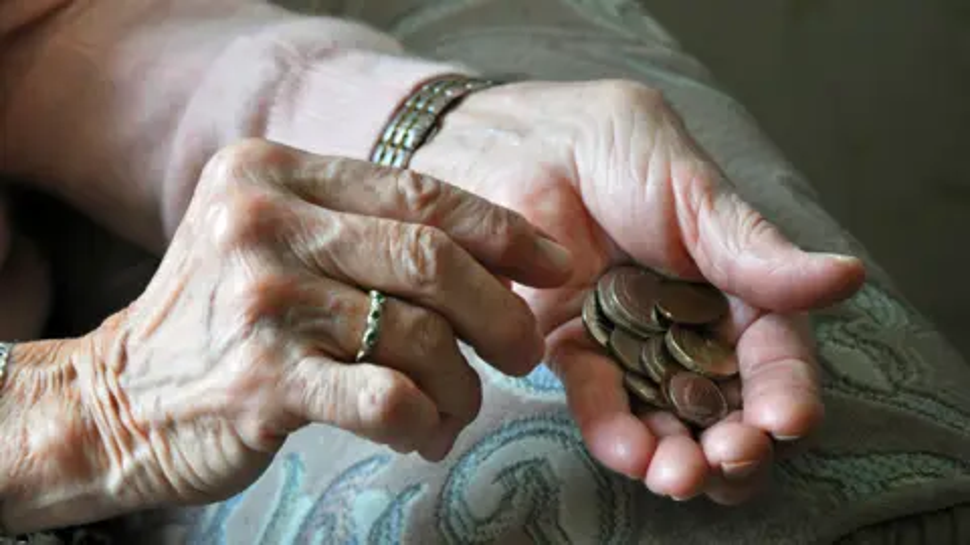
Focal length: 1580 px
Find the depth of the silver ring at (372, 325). about 423 mm
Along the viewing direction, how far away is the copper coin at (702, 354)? about 480 mm
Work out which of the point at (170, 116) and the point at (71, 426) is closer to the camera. the point at (71, 426)
